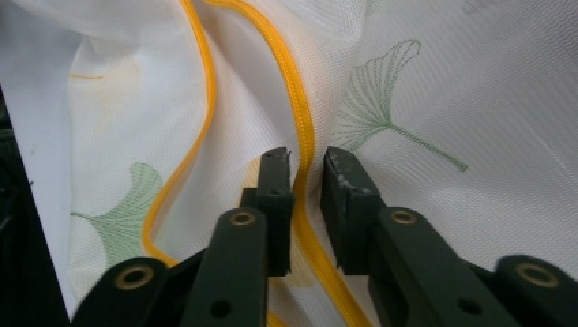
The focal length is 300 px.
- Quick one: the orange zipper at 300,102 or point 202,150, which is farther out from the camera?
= point 202,150
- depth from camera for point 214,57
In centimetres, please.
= 15.1
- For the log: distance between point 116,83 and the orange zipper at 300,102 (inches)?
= 4.9
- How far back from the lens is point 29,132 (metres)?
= 0.172
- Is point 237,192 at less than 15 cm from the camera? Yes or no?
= Yes
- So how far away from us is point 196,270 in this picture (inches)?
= 2.5
